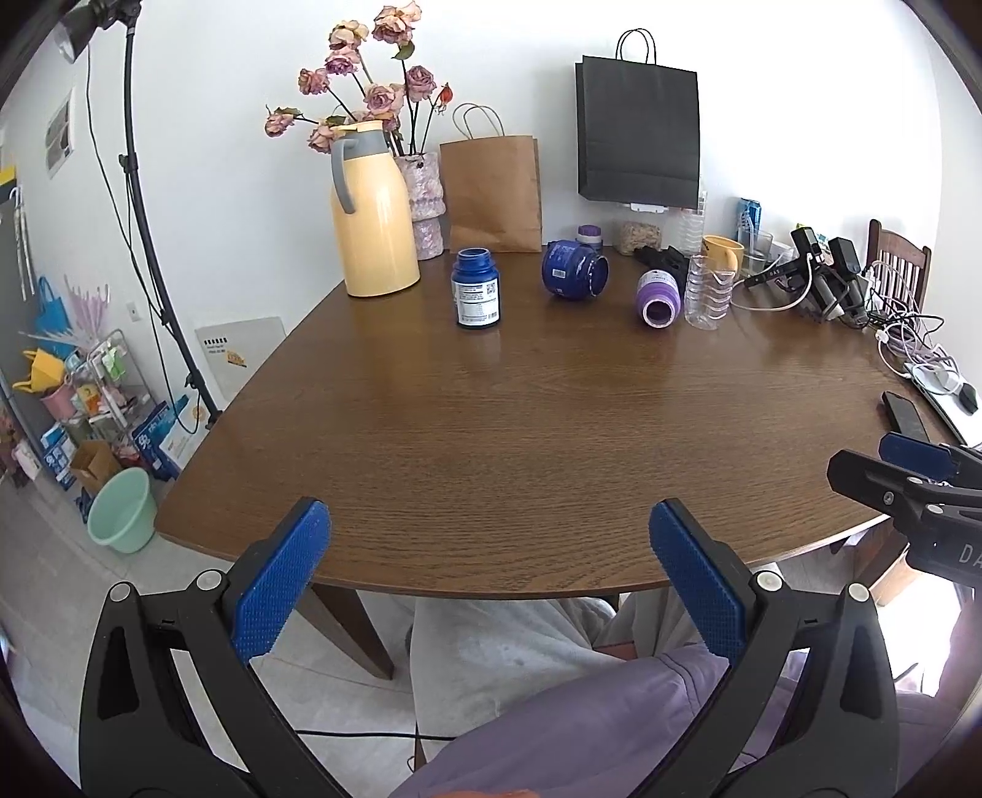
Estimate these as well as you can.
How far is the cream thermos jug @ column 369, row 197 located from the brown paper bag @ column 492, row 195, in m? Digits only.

0.304

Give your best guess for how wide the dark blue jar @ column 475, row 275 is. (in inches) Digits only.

2.3

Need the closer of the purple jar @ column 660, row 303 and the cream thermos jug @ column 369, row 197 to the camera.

purple jar

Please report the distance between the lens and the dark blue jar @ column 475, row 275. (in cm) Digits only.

45.6

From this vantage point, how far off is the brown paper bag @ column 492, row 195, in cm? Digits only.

73.3

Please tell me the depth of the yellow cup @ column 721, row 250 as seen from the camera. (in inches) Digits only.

23.4

